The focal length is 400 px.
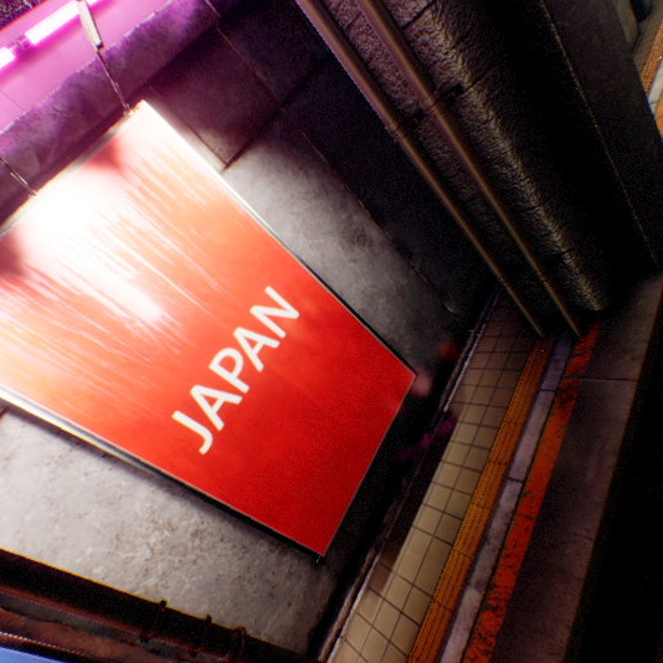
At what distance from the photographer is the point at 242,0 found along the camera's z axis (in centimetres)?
494

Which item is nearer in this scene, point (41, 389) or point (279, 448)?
point (41, 389)

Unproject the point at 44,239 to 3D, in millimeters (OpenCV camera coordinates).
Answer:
(-2317, -741, 3338)

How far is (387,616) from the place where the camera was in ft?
16.3

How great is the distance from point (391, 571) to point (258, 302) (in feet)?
13.5

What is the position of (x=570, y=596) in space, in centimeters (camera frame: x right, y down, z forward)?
(241, 266, 379)

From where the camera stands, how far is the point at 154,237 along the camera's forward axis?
3794 mm

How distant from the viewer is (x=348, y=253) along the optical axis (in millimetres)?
5856

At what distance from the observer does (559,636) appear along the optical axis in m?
3.65

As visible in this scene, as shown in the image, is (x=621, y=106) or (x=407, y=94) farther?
(x=621, y=106)

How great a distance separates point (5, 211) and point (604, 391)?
22.1ft

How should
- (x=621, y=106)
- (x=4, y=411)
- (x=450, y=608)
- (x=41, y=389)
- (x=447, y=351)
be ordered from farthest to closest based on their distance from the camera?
1. (x=447, y=351)
2. (x=621, y=106)
3. (x=450, y=608)
4. (x=4, y=411)
5. (x=41, y=389)

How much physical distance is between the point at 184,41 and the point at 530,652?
7.29 m

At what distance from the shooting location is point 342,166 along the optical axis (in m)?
5.87

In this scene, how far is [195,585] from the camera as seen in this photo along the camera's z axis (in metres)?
4.44

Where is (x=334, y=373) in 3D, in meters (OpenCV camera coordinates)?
(0.05, 0.51, 4.81)

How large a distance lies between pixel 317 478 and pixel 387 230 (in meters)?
3.88

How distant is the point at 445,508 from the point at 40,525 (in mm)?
4661

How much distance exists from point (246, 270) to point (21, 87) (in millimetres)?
2785

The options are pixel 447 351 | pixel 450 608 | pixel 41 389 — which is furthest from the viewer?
pixel 447 351

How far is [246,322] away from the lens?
423cm

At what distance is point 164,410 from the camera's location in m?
3.75
